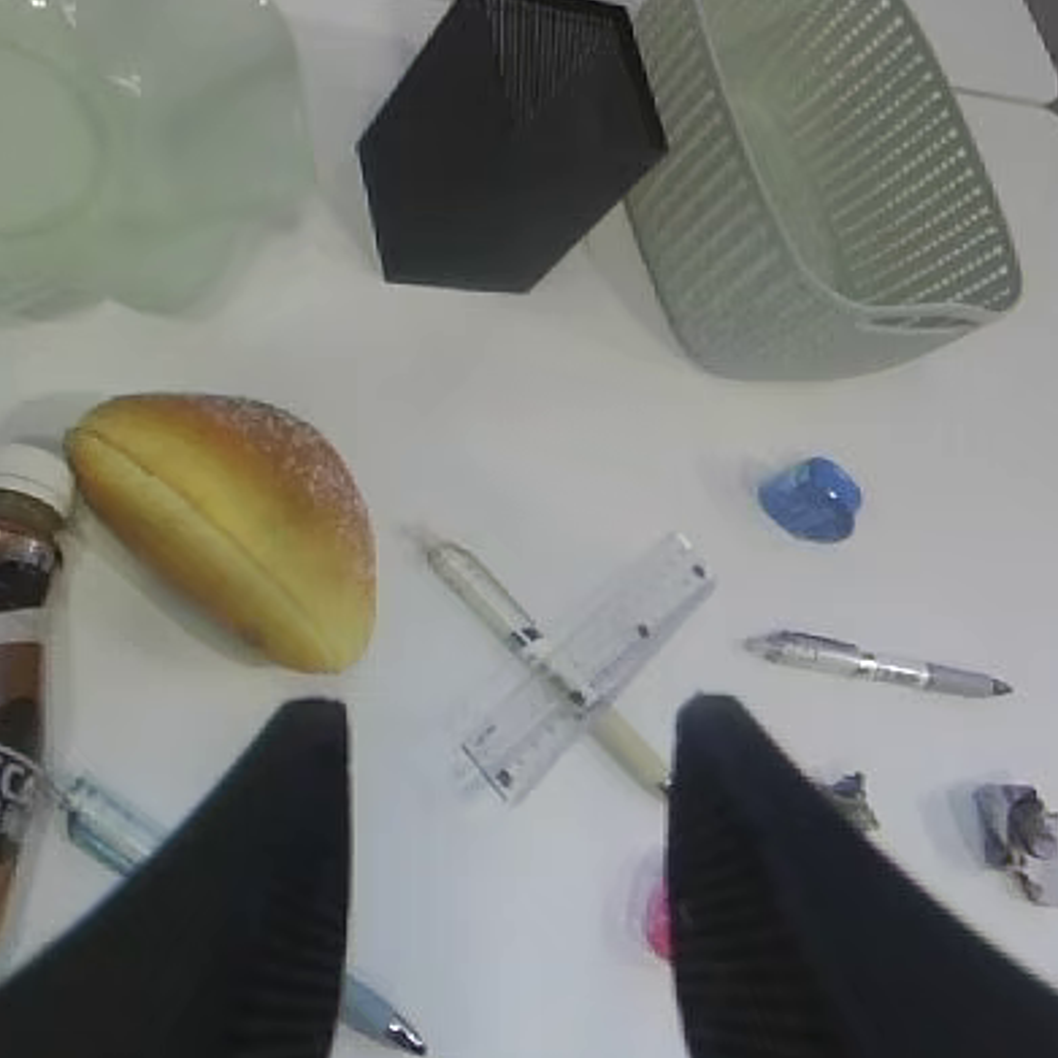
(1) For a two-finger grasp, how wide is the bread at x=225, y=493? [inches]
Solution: It measures about 2.6 in.
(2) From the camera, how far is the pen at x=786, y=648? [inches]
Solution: Roughly 22.2 in.
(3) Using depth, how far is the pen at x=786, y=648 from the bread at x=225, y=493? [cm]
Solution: Straight line: 26.8 cm.
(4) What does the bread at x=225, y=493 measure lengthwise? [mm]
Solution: Probably 106 mm.
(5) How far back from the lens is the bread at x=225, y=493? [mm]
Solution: About 407 mm from the camera.
